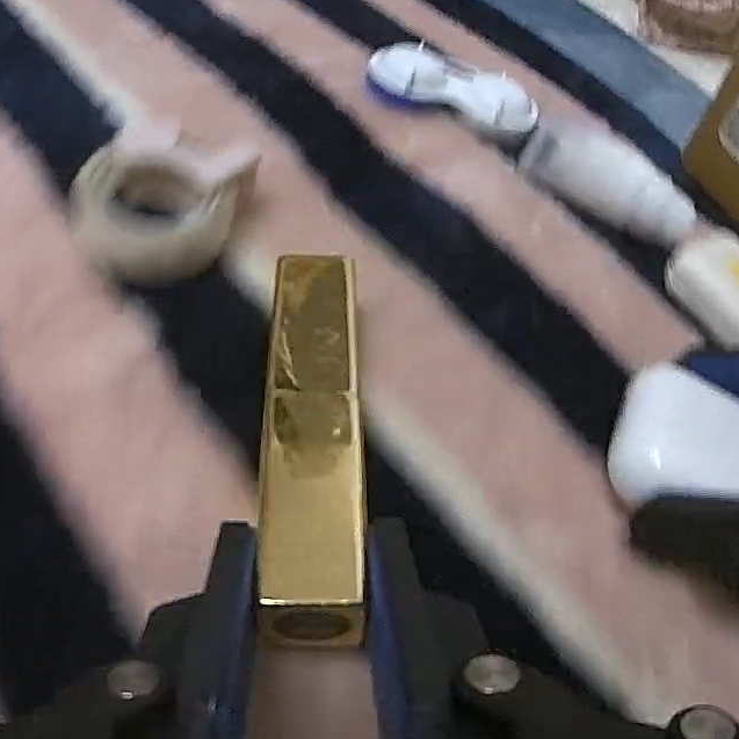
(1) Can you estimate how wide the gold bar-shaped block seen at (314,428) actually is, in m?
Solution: Best guess: 0.019 meters.
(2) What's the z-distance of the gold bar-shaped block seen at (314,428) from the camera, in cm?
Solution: Somewhere near 13.8 centimeters.
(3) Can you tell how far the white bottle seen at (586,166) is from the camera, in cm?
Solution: It's 20.9 centimeters away.
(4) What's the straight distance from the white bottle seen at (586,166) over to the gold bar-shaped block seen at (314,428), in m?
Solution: That's roughly 0.135 meters.
